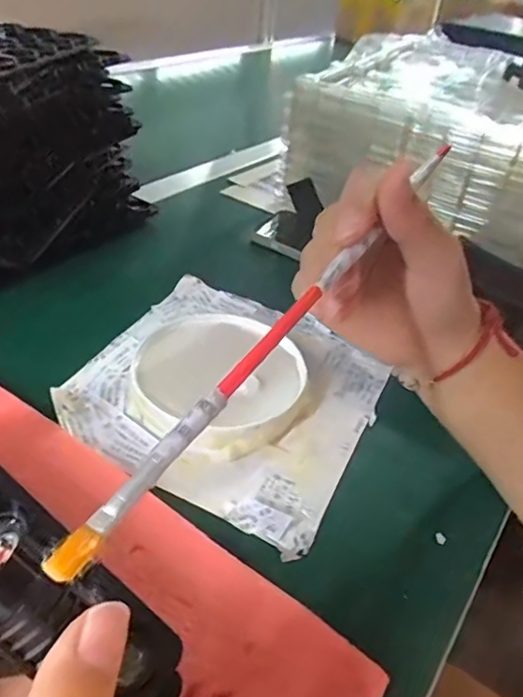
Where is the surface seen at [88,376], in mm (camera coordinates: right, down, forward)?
(-122, 19, 388)

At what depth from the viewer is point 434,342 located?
0.270m

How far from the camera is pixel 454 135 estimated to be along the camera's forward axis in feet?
1.625

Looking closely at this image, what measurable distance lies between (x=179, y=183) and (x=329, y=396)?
1.542 ft

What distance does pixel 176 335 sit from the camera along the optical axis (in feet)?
1.353

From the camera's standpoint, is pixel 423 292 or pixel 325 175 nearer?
pixel 423 292

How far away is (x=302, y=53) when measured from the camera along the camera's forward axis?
5.062 feet

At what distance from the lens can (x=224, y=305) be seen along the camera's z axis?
46.9cm

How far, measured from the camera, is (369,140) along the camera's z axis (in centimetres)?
53.7

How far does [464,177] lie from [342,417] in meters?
0.273

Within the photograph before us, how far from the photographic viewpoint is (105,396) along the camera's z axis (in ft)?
1.225

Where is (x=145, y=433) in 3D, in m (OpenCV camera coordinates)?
(-0.074, 0.054, 0.351)

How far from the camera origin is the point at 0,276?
0.490 meters

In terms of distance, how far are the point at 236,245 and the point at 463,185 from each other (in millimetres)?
228

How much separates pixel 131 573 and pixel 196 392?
0.146 m

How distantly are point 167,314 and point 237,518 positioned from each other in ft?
0.657

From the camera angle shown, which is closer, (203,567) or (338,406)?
(203,567)

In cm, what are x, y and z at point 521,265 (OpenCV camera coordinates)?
(24.6, -7.8, 52.0)

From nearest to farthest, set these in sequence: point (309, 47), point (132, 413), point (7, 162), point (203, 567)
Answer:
1. point (203, 567)
2. point (132, 413)
3. point (7, 162)
4. point (309, 47)

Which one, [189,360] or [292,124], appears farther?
[292,124]

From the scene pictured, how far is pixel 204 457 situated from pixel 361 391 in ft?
0.423

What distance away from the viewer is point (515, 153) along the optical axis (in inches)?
18.68

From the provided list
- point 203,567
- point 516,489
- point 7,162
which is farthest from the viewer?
point 7,162
